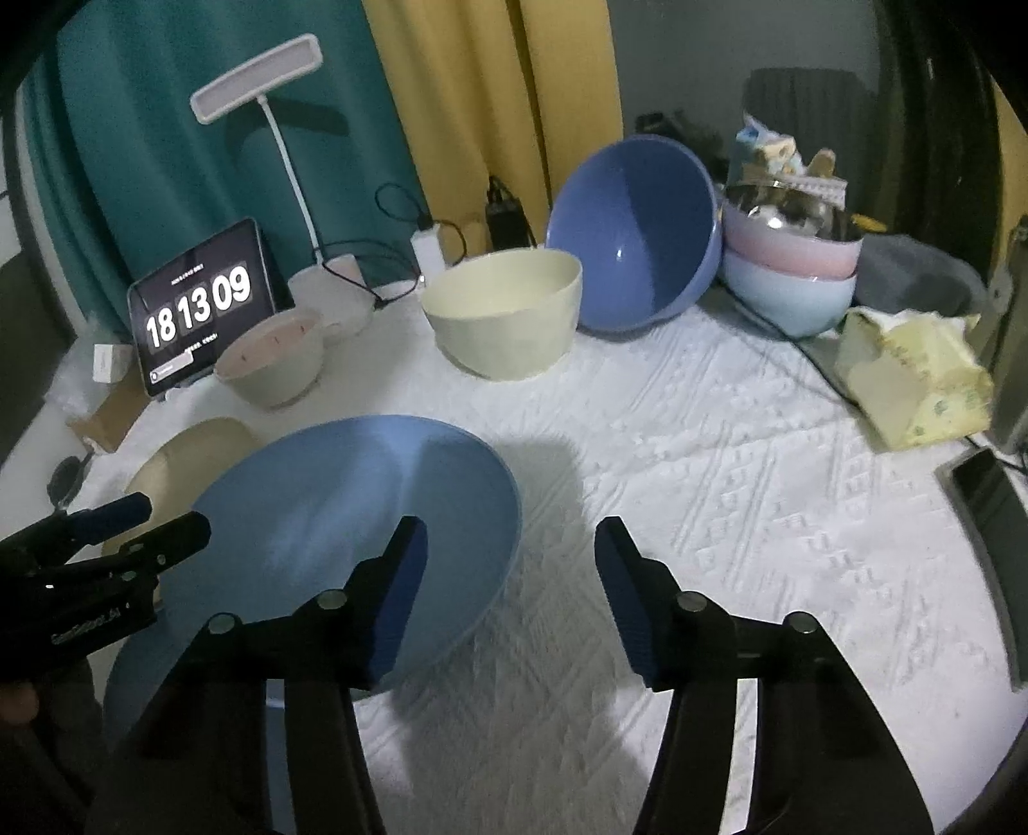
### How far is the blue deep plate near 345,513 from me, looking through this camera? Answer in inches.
8.5 in

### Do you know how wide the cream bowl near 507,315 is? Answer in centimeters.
10.0 cm

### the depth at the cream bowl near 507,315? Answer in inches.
9.0 in

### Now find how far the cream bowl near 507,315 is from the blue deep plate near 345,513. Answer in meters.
0.152 m

